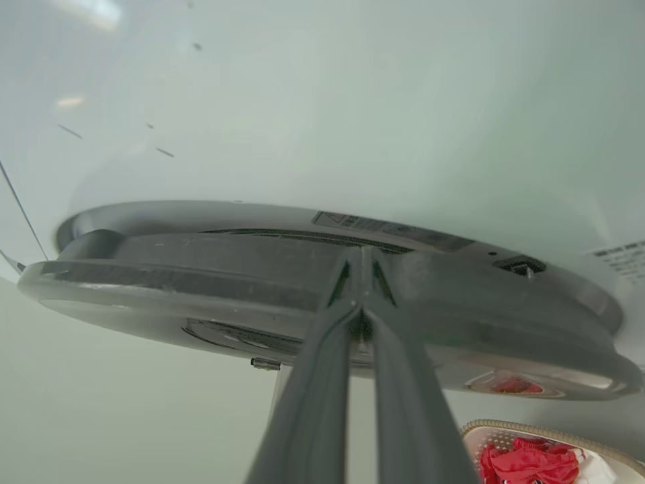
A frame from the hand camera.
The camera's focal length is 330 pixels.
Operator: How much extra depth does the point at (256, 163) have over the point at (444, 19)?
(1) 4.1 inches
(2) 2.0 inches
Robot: (2) 2.0 inches
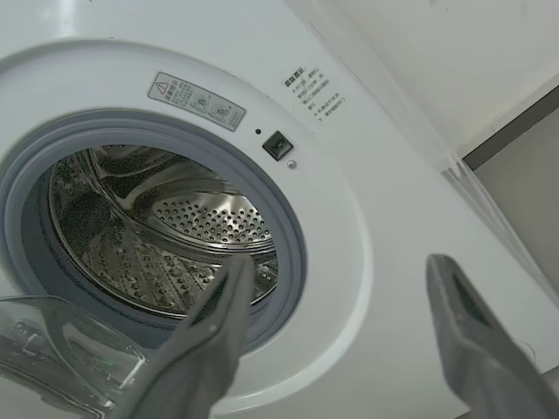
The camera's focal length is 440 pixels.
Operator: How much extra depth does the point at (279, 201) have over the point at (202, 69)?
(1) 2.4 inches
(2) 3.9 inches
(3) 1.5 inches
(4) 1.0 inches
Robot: (1) 2.4 inches
